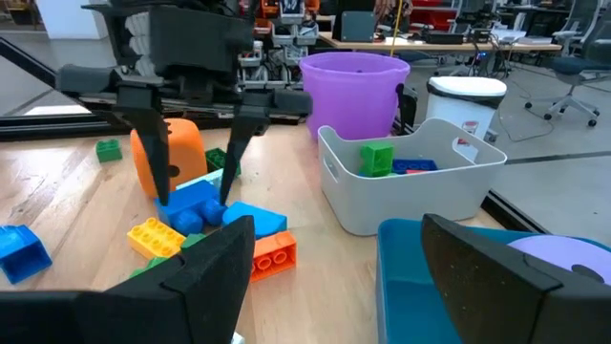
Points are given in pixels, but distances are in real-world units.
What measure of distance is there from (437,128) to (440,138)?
0.57 inches

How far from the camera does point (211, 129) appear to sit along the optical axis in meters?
0.585

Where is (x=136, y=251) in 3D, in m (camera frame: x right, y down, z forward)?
(-0.174, 0.081, 0.314)

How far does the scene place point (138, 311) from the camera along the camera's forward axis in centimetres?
4.6

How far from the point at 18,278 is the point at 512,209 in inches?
20.17

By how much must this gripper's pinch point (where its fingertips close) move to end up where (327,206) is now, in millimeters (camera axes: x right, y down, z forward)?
(16, 24, 282)

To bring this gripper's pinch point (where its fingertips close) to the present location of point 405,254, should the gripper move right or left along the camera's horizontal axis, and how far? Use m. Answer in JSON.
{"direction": "right", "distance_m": 0.079}

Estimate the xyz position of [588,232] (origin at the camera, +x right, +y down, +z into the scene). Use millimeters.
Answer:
(1483, 314, 1611)

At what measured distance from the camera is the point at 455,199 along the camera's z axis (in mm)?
335

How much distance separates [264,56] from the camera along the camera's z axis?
2.086 metres

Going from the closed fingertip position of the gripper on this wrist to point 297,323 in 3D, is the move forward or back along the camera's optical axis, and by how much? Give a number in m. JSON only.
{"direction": "forward", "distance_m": 0.143}

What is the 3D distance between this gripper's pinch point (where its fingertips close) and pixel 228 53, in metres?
0.139

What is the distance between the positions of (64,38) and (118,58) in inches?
65.88

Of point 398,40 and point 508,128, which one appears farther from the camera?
point 508,128

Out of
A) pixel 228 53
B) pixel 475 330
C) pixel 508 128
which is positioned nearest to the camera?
pixel 475 330

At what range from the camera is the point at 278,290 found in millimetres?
280

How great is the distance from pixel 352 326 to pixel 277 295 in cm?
7.0

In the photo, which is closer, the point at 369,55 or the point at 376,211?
the point at 376,211

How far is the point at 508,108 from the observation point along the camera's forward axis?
3.319 meters

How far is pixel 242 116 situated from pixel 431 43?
236.6 centimetres

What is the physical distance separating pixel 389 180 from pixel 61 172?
0.456 metres

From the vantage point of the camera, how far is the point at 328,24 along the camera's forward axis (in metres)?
2.273

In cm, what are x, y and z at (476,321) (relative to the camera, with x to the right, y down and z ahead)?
(4.2, 3.7, 7.6)

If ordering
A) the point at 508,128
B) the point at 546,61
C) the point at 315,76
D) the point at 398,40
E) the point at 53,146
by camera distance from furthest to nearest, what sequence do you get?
the point at 546,61 > the point at 508,128 > the point at 398,40 > the point at 53,146 > the point at 315,76

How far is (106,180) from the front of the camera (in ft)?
1.402

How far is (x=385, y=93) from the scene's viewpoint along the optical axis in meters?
0.462

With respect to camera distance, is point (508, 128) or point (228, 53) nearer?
point (228, 53)
